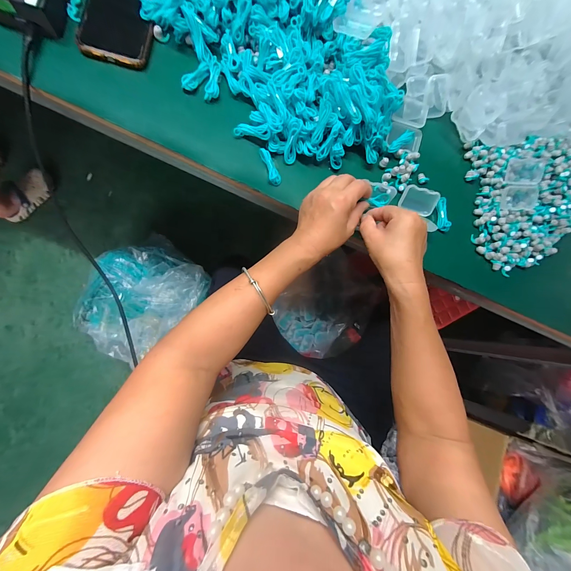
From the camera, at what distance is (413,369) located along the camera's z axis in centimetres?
28.9

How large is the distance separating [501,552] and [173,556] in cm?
23.2

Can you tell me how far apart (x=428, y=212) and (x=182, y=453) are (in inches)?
17.06

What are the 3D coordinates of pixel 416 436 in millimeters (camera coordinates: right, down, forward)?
(151, 175, 284)

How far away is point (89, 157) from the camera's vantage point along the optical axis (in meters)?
0.975

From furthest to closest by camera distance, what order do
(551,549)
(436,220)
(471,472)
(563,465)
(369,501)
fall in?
1. (563,465)
2. (551,549)
3. (436,220)
4. (471,472)
5. (369,501)

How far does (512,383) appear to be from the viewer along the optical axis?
45.67 inches

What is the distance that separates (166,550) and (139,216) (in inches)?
43.93

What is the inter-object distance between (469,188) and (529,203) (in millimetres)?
98

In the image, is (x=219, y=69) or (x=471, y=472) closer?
(x=471, y=472)

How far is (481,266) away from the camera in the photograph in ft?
1.299

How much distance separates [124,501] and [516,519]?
3.131ft

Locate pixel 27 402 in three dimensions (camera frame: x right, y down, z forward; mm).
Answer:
(-992, 452, 944)

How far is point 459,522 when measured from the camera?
0.199 metres

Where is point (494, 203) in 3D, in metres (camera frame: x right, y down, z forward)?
(0.341, -0.134, 0.401)

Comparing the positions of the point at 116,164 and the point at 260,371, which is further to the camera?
the point at 116,164

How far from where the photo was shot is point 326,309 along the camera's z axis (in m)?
0.758

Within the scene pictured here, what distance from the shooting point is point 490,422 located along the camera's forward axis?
0.740m

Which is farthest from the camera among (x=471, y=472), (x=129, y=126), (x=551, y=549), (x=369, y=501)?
(x=551, y=549)

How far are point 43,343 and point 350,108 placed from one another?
1.241m

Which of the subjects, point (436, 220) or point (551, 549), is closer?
point (436, 220)

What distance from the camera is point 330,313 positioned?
75.8 centimetres

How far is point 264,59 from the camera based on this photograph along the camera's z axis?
0.334 m
